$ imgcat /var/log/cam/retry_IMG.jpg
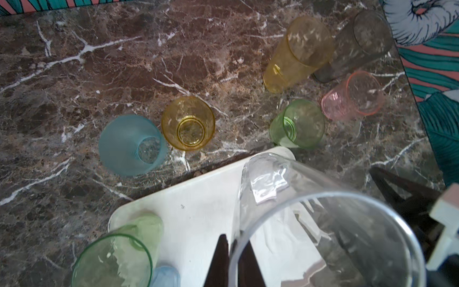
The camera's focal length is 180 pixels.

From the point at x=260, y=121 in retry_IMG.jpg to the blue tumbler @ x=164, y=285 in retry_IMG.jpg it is 0.352 metres.
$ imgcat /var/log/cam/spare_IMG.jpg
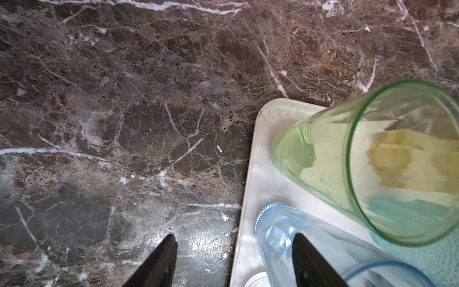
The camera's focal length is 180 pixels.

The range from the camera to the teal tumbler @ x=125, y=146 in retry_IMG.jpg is 0.250 metres.
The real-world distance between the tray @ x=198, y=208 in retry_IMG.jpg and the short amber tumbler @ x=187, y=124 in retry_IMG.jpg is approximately 0.159 metres.
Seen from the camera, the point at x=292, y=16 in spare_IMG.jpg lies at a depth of 0.238 metres.
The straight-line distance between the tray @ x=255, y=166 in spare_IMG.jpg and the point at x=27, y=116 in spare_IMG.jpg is 0.258 metres.
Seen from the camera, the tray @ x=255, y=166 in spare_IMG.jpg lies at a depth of 0.227 metres.
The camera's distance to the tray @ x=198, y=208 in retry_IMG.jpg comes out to 0.363 metres.
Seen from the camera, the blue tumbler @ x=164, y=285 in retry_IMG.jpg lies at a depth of 0.337 metres.
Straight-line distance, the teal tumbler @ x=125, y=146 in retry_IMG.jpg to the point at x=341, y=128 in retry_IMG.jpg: 0.458 metres.
